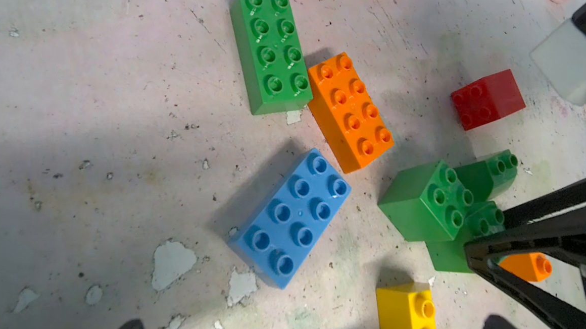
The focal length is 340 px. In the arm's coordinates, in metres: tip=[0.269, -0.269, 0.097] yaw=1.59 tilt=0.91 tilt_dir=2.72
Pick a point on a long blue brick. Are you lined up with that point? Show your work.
Long blue brick: at (290, 217)
Spot straight below the gripper: (231, 293)
Gap right in the image ≈ 0.020 m
Gap up in the image ≈ 0.032 m
Image right, in the arm's axes = (cos(yaw), sin(yaw)) = (cos(1.59), sin(1.59)) = (-0.019, 1.000)
Image up, in the arm's axes = (-sin(yaw), cos(yaw)) = (-1.000, -0.019)
Move = gap right * image right + gap up * image up = 0.020 * (-0.019, 1.000) + 0.032 * (-1.000, -0.019) = (-0.032, 0.019) m
Target = tip + move = (0.269, -0.269) + (-0.032, 0.019) = (0.237, -0.250) m
Length of the move = sqrt((-0.032)^2 + 0.019^2) = 0.037 m
Lined up (within 0.02 m)? 0.037 >= 0.02, so no
